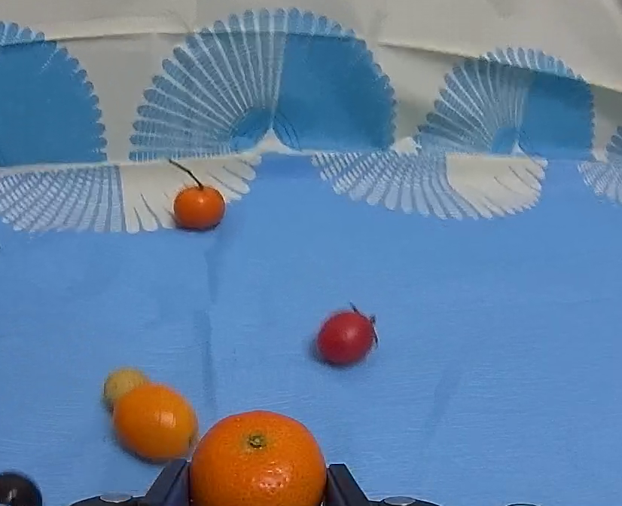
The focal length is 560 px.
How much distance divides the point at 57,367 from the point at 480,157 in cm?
45.2

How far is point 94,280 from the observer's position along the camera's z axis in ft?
1.175

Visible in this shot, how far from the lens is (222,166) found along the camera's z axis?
50.7 centimetres

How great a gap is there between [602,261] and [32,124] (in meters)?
0.531

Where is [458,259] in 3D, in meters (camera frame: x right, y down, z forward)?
(0.111, 0.003, 0.415)

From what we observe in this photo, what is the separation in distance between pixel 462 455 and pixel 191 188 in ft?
0.912

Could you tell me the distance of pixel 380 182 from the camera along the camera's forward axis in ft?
1.693

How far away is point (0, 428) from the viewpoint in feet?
0.799

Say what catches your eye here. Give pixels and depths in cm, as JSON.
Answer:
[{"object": "patterned cloth backdrop", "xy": [190, 28], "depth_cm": 50.6}, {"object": "blue tablecloth", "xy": [567, 405], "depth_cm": 28.6}]

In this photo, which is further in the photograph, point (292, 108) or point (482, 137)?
point (482, 137)

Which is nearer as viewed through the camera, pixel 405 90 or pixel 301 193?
pixel 301 193

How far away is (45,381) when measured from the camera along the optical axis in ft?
0.906

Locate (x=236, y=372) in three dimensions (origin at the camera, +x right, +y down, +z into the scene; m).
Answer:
(-0.039, 0.063, 0.293)

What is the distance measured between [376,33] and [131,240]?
327 mm

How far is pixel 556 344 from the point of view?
1.100ft

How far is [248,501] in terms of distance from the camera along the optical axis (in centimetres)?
11.6

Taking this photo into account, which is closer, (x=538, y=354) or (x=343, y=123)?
(x=538, y=354)

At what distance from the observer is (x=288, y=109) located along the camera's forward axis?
552 millimetres
